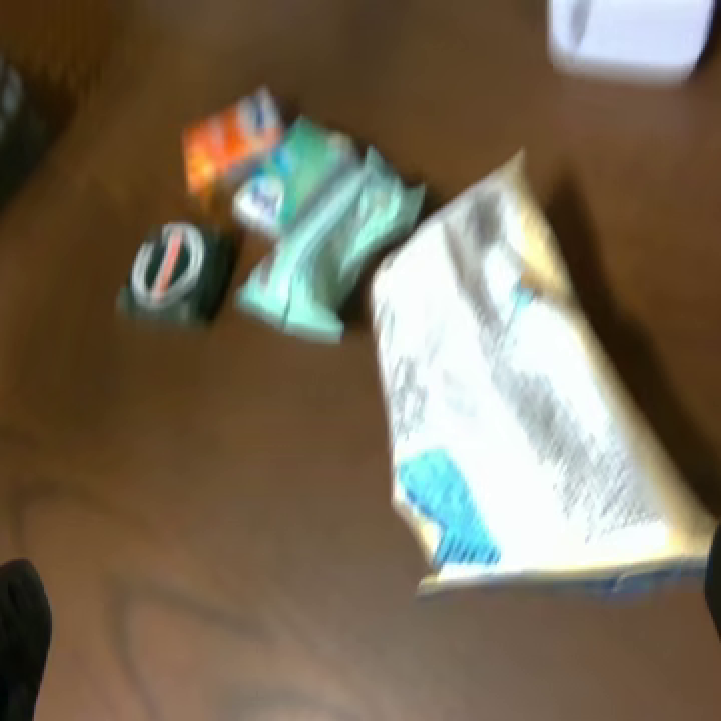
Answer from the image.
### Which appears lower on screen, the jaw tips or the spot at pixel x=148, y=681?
The spot at pixel x=148, y=681.

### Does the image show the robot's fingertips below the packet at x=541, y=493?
Yes.

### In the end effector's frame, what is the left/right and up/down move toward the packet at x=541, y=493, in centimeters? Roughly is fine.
Right by 7 centimeters, down by 8 centimeters.

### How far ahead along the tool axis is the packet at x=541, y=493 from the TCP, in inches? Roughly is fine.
5 inches.

